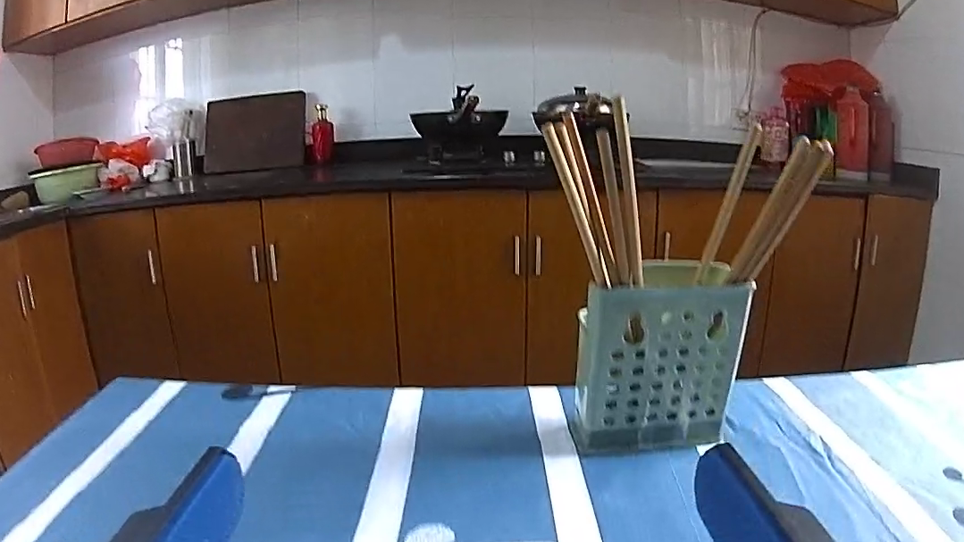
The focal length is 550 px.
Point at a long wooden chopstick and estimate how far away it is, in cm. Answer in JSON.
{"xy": [813, 168], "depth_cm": 32.4}
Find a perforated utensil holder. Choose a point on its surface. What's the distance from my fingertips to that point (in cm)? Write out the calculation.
Where the fingertips would meet: pixel (470, 444), depth ≈ 13.1 cm
Perforated utensil holder: pixel (659, 349), depth ≈ 40.3 cm
Forward = object depth − fingertip depth = 40.3 − 13.1 = 27.2 cm
Right of the fingertips ≈ 14.4 cm
Down from the fingertips ≈ 0.2 cm
Straight-line distance = √(forward² + right² + down²) = √(27.2² + 14.4² + 0.2²) = 30.8 cm
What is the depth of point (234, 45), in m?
1.90
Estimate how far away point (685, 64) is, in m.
1.92
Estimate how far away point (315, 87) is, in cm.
195.7
